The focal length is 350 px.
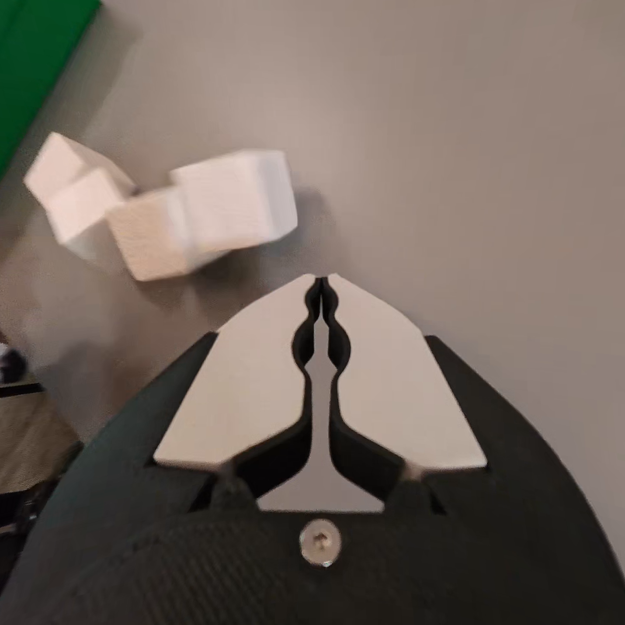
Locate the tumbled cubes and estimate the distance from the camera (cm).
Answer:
(221, 196), 19.0 cm

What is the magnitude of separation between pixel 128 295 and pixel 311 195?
18.1 cm

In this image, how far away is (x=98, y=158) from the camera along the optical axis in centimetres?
30.0

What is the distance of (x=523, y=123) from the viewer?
190 mm

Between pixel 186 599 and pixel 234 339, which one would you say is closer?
pixel 186 599

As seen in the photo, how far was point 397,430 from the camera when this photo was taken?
7.2 centimetres

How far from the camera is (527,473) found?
0.064 metres

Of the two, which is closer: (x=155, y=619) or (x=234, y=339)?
(x=155, y=619)

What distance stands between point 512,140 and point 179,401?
216 millimetres

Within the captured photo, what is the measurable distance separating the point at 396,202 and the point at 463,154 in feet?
0.153

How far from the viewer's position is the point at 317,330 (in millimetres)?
233

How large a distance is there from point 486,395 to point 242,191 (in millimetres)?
154

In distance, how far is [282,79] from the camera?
255 millimetres

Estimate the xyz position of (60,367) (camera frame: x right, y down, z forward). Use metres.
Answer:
(-0.231, 0.050, 0.333)

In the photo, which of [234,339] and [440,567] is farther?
[234,339]

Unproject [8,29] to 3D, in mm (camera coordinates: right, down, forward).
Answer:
(-271, -254, 313)

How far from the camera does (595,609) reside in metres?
0.048

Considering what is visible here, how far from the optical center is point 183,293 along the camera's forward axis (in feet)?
0.921
